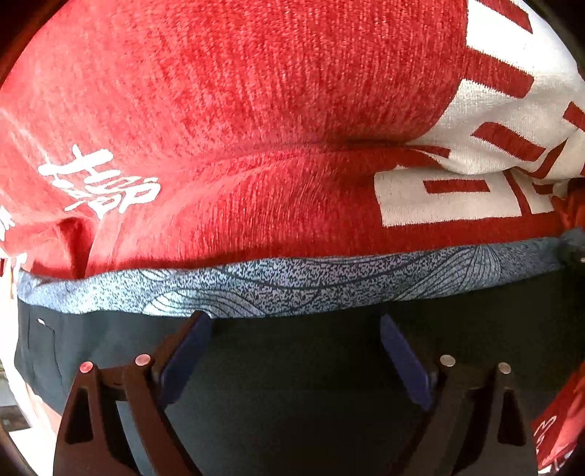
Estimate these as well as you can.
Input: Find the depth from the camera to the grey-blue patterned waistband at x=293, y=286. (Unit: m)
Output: I'd say 0.118 meters.
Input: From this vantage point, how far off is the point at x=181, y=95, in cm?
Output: Maybe 8.0 centimeters.
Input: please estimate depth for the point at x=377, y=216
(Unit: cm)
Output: I'd estimate 13.9 centimeters.
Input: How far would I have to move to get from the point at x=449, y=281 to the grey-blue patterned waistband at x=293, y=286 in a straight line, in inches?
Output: Close to 3.6 inches.
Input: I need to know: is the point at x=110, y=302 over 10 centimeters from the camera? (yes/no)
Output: Yes
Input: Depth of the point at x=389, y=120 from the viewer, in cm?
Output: 10.3 centimeters or so.
